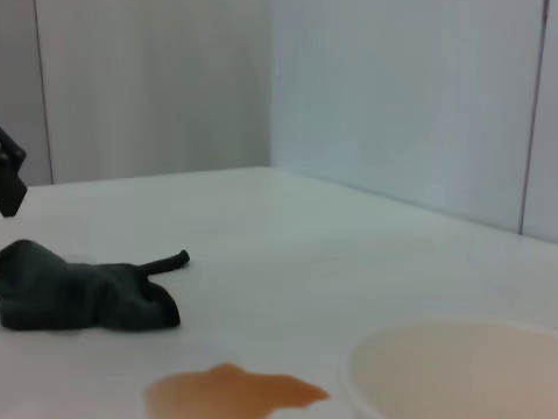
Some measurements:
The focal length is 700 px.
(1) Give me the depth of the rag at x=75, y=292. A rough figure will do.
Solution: It's about 0.39 metres away.
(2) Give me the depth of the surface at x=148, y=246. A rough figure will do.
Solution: It's about 0.56 metres away.
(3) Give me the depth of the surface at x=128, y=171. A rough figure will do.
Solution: It's about 1.49 metres away.
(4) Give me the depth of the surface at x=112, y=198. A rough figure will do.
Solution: It's about 0.72 metres away.
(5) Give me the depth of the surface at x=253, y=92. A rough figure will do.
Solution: It's about 1.13 metres away.
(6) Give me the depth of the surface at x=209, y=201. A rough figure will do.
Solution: It's about 0.71 metres away.
